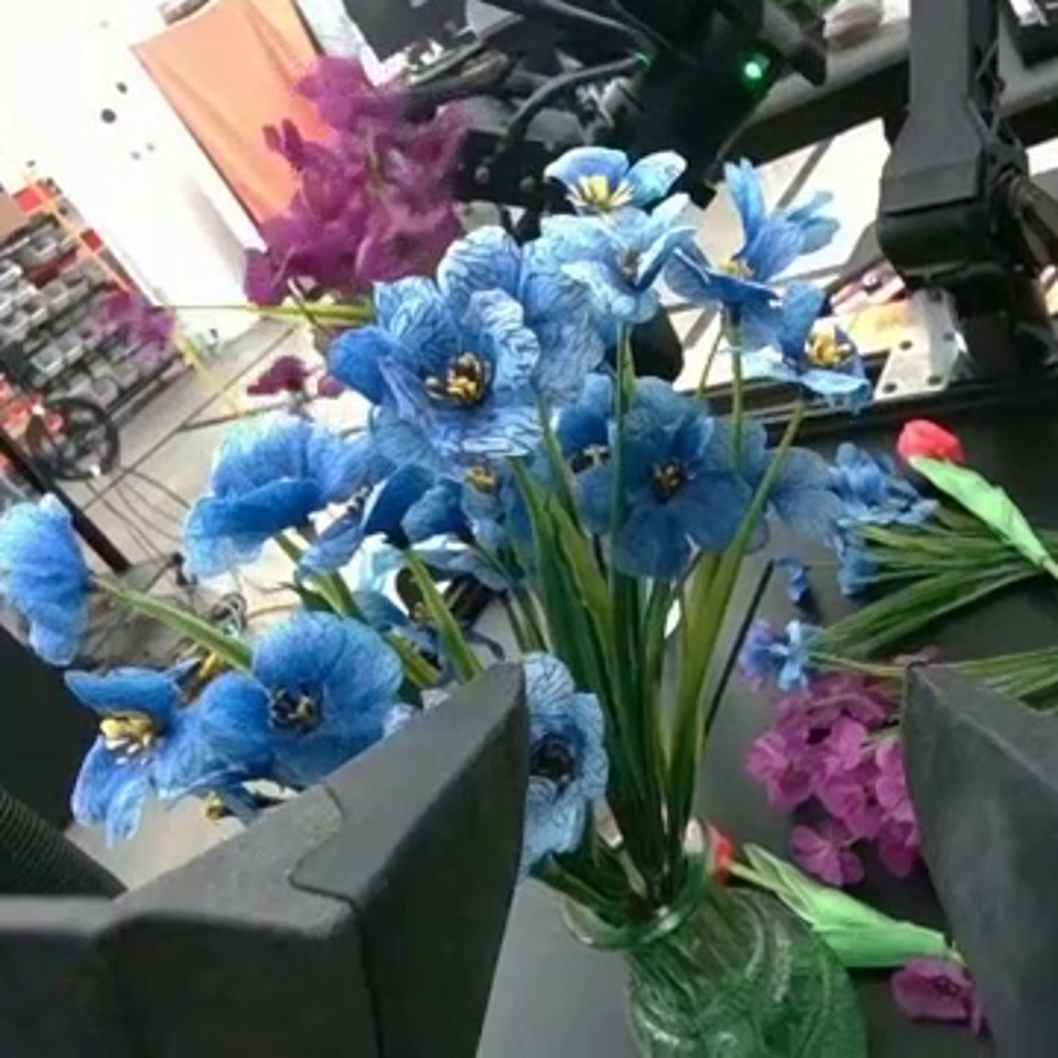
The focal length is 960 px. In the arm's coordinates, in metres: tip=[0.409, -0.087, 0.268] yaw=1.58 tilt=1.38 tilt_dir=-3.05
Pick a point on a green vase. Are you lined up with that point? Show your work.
Green vase: pixel (736, 980)
Where the gripper would land if lowered straight down: below the image
Gap right in the image ≈ -0.053 m
Gap up in the image ≈ 0.087 m
Image right, in the arm's axes = (cos(yaw), sin(yaw)) = (cos(1.58), sin(1.58)) = (-0.009, 1.000)
Image up, in the arm's axes = (-sin(yaw), cos(yaw)) = (-1.000, -0.009)
Move = gap right × image right + gap up × image up = -0.053 × (-0.009, 1.000) + 0.087 × (-1.000, -0.009) = (-0.087, -0.054) m
Goal = tip + move = (0.409, -0.087) + (-0.087, -0.054) = (0.322, -0.141) m
Distance to move = √((-0.087)² + (-0.054)²) = 0.102 m
Lined up (within 0.02 m)? 0.102 ≥ 0.02, so no
